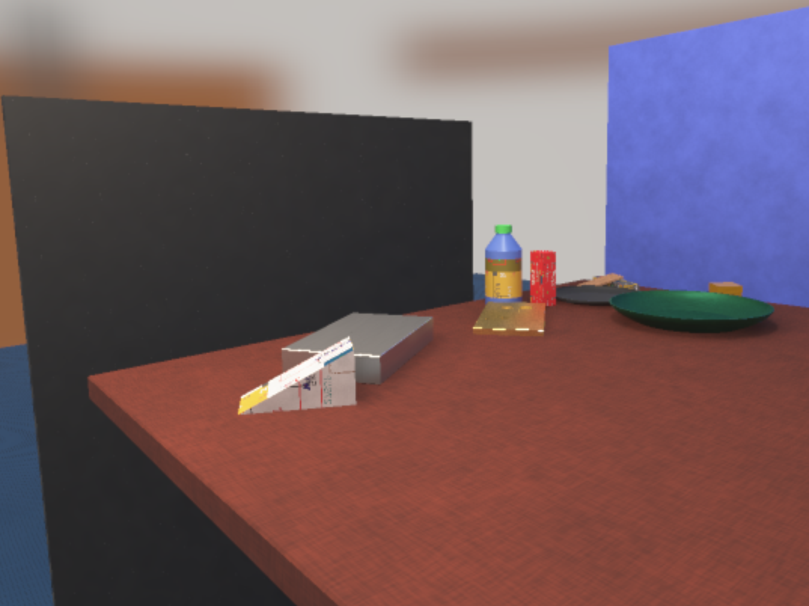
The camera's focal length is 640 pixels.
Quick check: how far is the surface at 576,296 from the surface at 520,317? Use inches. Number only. 10
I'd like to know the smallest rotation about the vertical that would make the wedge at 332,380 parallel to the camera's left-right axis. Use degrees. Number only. 10
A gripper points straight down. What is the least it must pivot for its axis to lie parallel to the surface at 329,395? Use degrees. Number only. 0
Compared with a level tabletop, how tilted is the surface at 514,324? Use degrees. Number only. 2
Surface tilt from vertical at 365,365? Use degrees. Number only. 0
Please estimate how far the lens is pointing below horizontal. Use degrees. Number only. 11
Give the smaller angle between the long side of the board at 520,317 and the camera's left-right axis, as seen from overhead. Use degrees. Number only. 76
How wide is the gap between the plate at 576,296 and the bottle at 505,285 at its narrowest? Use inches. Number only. 2
